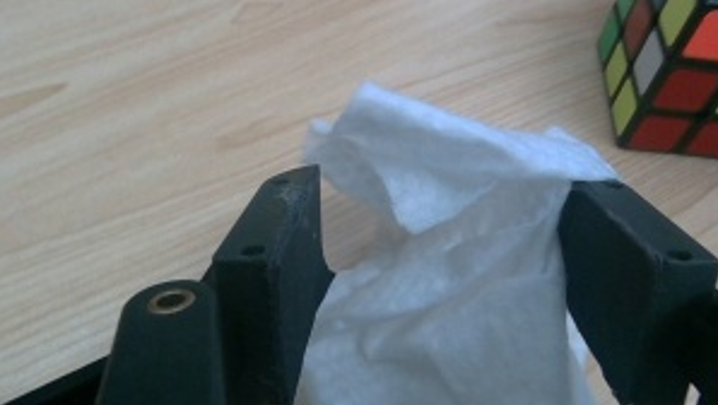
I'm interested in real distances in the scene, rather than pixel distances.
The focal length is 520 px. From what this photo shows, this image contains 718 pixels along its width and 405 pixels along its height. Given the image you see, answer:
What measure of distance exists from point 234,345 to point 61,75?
0.512ft

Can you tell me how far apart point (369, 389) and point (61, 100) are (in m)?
0.154

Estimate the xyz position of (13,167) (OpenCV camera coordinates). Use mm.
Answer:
(-106, -11, 167)

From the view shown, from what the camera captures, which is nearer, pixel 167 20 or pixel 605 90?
pixel 605 90

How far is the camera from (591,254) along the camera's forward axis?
3.29 inches

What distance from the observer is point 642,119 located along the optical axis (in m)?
0.156

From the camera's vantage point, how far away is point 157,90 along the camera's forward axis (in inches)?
7.27

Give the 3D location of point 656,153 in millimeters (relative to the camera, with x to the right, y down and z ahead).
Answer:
(99, -16, 167)

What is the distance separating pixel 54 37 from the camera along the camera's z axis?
200 mm

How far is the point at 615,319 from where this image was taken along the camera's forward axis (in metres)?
0.077

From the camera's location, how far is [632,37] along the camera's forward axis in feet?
0.533

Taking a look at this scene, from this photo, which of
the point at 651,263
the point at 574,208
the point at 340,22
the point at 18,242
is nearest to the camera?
the point at 651,263

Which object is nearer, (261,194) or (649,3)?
(261,194)

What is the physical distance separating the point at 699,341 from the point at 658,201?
0.102 metres

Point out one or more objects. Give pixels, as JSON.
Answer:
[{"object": "crumpled white wipe", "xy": [449, 326]}]

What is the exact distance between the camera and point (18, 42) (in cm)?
19.9

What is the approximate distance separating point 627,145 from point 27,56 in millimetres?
212

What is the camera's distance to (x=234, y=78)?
18.7 centimetres
